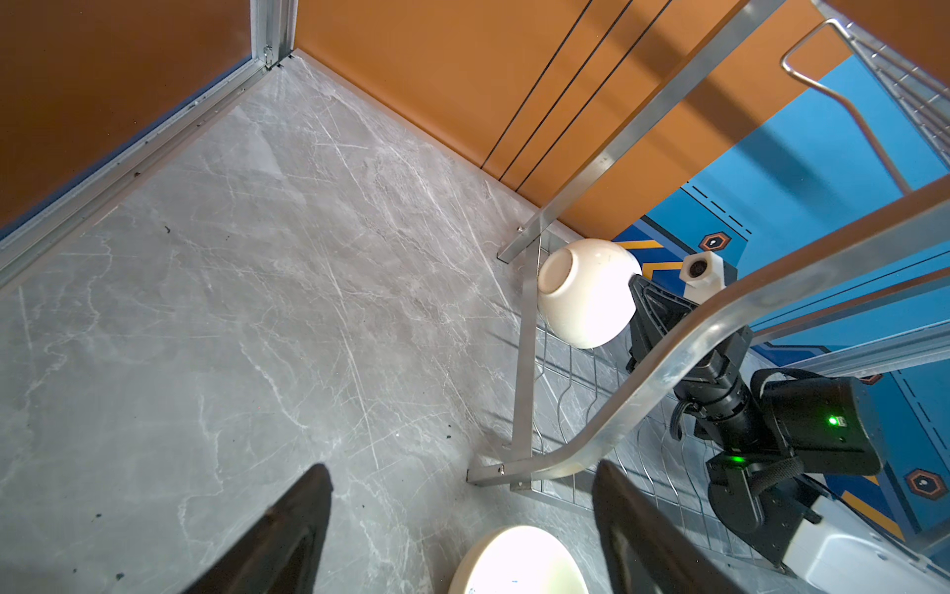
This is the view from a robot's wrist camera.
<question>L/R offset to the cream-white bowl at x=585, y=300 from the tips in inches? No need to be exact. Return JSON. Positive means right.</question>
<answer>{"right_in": 5}</answer>
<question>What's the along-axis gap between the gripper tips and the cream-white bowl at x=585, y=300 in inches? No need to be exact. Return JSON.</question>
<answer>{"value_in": 9}</answer>
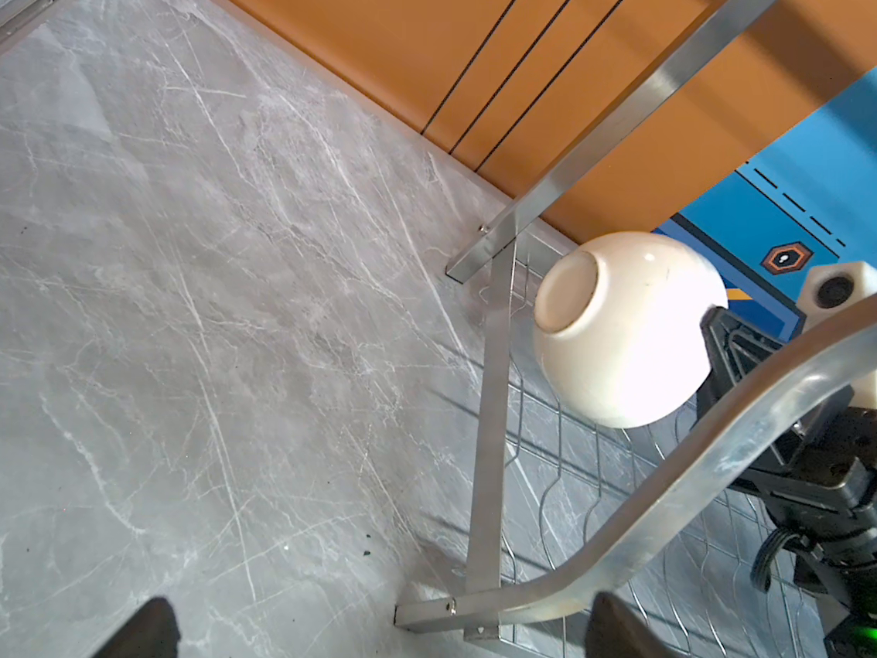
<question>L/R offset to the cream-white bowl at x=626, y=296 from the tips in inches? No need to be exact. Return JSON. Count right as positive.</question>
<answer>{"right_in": 5}</answer>
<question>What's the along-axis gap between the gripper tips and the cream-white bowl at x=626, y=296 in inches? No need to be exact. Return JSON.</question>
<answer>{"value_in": 8}</answer>
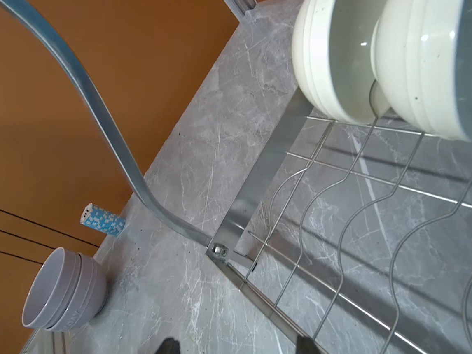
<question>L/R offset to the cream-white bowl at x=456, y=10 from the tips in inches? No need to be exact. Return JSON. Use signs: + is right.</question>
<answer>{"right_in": 4}</answer>
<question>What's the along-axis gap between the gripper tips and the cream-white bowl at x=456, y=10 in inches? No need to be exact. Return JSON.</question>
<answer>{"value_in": 3}</answer>
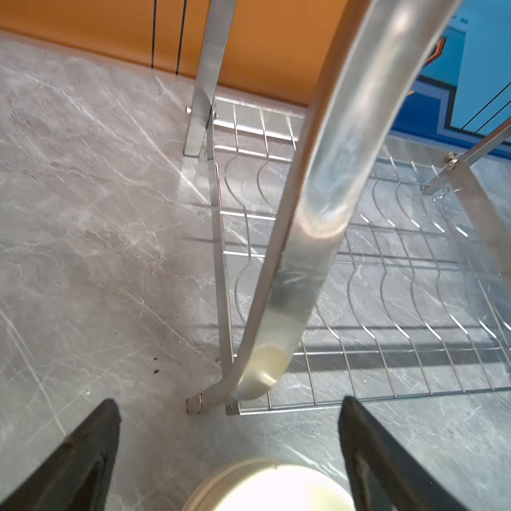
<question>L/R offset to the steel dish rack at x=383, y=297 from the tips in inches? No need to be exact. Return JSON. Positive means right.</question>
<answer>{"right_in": 7}</answer>
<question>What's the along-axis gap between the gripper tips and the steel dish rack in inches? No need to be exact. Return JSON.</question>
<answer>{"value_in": 8}</answer>
